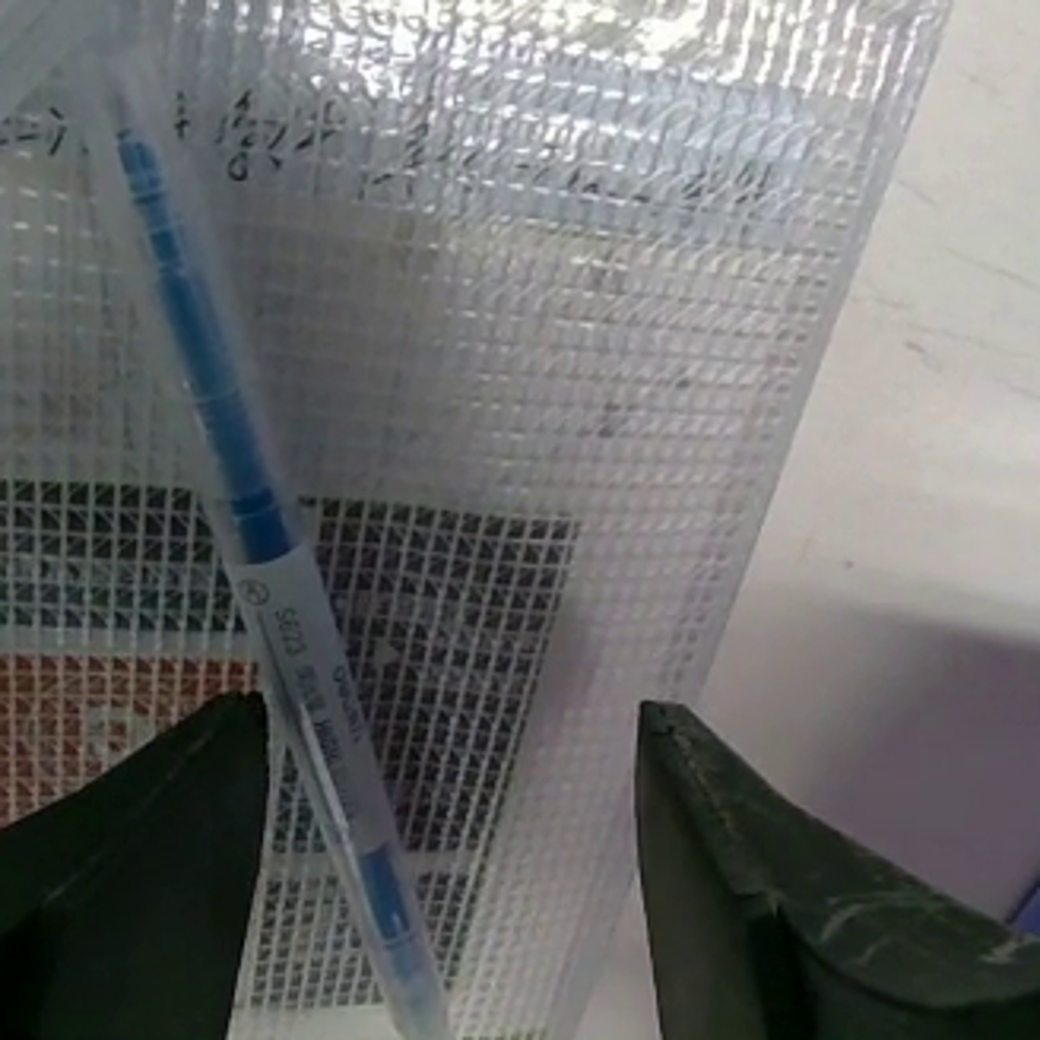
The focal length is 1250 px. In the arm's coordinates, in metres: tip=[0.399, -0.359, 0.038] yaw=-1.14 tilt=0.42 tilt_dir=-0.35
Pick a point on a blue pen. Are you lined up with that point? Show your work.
Blue pen: pixel (122, 109)
Where the gripper would land: (412, 652)
Offset right in the image ≈ -0.026 m
Offset up in the image ≈ 0.069 m
Image right, in the arm's axes = (cos(yaw), sin(yaw)) = (cos(-1.14), sin(-1.14)) = (0.418, -0.909)
Image up, in the arm's axes = (-sin(yaw), cos(yaw)) = (0.909, 0.418)
Move = offset right * image right + offset up * image up = -0.026 * (0.418, -0.909) + 0.069 * (0.909, 0.418) = (0.052, 0.052) m
Goal = tip + move = (0.399, -0.359) + (0.052, 0.052) = (0.451, -0.307) m
Distance to move = sqrt(0.052^2 + 0.052^2) = 0.074 m
Lined up (within 0.02 m)? 0.074 >= 0.02, so no
